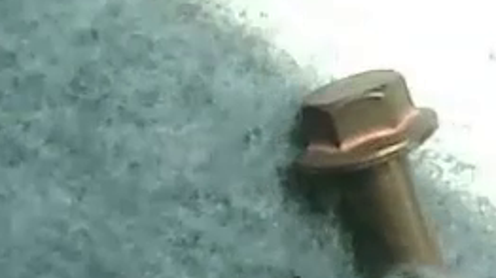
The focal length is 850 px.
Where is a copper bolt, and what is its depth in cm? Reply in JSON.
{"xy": [360, 123], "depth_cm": 12.0}
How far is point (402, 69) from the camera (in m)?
0.132
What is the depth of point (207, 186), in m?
0.125
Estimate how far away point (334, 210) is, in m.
0.131
